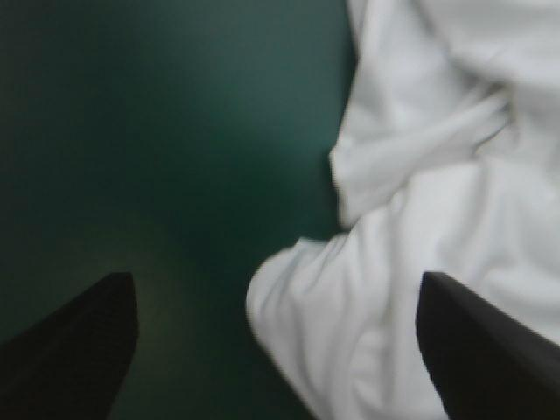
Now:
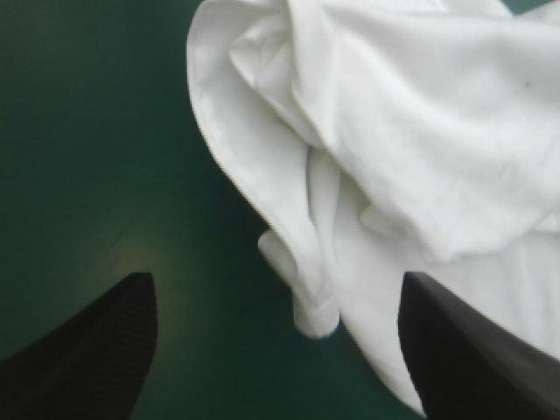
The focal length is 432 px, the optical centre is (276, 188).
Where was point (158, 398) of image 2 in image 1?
out of view
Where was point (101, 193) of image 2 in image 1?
out of view
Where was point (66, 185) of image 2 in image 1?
out of view
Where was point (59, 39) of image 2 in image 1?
out of view
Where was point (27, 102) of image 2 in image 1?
out of view
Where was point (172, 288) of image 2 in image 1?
out of view
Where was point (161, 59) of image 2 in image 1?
out of view
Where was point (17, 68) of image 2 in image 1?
out of view
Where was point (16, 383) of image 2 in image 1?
on the gripper
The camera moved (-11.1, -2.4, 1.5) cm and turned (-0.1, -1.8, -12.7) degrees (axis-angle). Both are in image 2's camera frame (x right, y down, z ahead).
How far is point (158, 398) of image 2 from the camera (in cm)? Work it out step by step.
In image 1: out of view, so can't triangulate
Depth by eye ≈ 25.3 cm
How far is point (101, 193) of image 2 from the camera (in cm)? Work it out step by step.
In image 1: out of view, so can't triangulate
Depth by eye ≈ 24.1 cm
